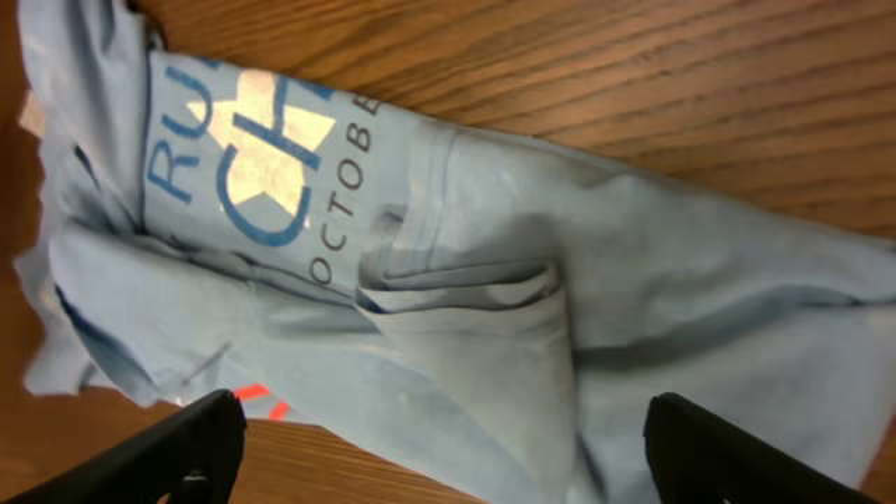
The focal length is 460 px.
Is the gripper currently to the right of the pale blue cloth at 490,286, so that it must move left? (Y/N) N
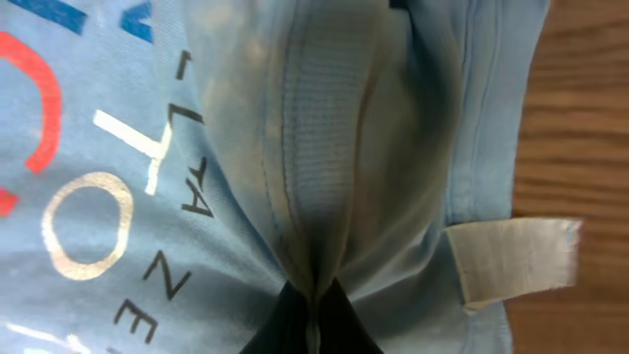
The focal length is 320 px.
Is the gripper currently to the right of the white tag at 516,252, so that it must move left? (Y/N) N
